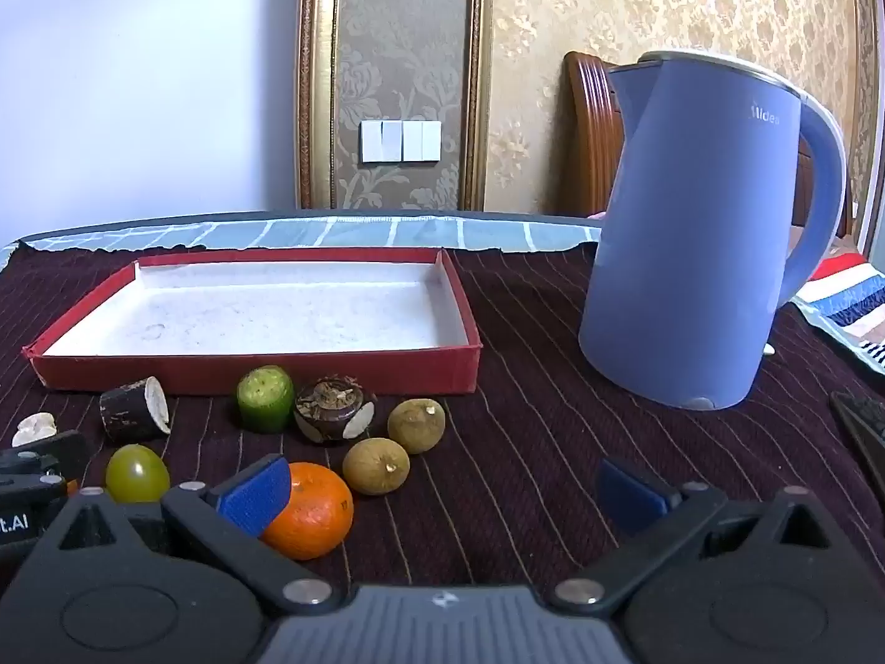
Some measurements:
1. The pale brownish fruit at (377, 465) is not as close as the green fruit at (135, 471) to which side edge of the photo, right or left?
left
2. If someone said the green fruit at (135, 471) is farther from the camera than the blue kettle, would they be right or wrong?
wrong
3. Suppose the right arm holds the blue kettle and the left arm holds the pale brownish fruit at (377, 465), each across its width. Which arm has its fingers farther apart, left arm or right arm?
right arm
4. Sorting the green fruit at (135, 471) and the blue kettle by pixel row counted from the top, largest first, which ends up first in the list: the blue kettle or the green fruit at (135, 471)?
the green fruit
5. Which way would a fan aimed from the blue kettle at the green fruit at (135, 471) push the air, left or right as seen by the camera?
left
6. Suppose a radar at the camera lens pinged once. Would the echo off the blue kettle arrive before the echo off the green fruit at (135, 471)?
no
